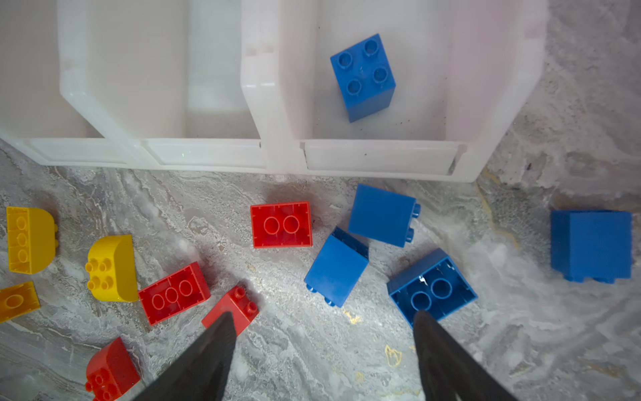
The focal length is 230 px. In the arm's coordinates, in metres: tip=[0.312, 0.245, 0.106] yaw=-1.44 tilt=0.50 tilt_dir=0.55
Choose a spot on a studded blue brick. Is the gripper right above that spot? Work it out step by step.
Studded blue brick: pixel (341, 261)
Where the gripper would land: (339, 271)
Gap right in the picture ≈ 0.002 m
Gap up in the picture ≈ 0.007 m
Picture right, in the arm's axes = (cos(yaw), sin(yaw)) = (cos(-1.44), sin(-1.44)) = (0.130, -0.991)
Picture up, in the arm's axes = (-sin(yaw), cos(yaw)) = (0.991, 0.130)
Move = gap right × picture right + gap up × picture up = 0.002 × (0.130, -0.991) + 0.007 × (0.991, 0.130) = (0.007, -0.001) m
New position = tip + move = (0.312, 0.245) + (0.007, -0.001) = (0.319, 0.244) m
Length of the move = √(0.007² + (-0.001)²) = 0.007 m
Lined up (within 0.02 m)? 0.007 < 0.02, so yes
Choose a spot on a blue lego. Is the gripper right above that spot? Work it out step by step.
Blue lego: pixel (361, 65)
Where the gripper would land: (339, 271)
Gap right in the picture ≈ 0.016 m
Gap up in the picture ≈ 0.123 m
Picture right, in the arm's axes = (cos(yaw), sin(yaw)) = (cos(-1.44), sin(-1.44)) = (0.130, -0.991)
Picture up, in the arm's axes = (-sin(yaw), cos(yaw)) = (0.991, 0.130)
Move = gap right × picture right + gap up × picture up = 0.016 × (0.130, -0.991) + 0.123 × (0.991, 0.130) = (0.124, 0.000) m
New position = tip + move = (0.312, 0.245) + (0.124, 0.000) = (0.436, 0.245) m
Length of the move = √(0.124² + 0.000²) = 0.124 m
Lined up (within 0.02 m)? 0.124 ≥ 0.02, so no
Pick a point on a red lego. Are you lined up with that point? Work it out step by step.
Red lego: pixel (181, 290)
Where the gripper would land: (339, 271)
Gap right in the picture ≈ -0.139 m
Gap up in the picture ≈ -0.027 m
Picture right, in the arm's axes = (cos(yaw), sin(yaw)) = (cos(-1.44), sin(-1.44)) = (0.130, -0.991)
Picture up, in the arm's axes = (-sin(yaw), cos(yaw)) = (0.991, 0.130)
Move = gap right × picture right + gap up × picture up = -0.139 × (0.130, -0.991) + (-0.027) × (0.991, 0.130) = (-0.045, 0.134) m
New position = tip + move = (0.312, 0.245) + (-0.045, 0.134) = (0.267, 0.379) m
Length of the move = √((-0.045)² + 0.134²) = 0.141 m
Lined up (within 0.02 m)? 0.141 ≥ 0.02, so no
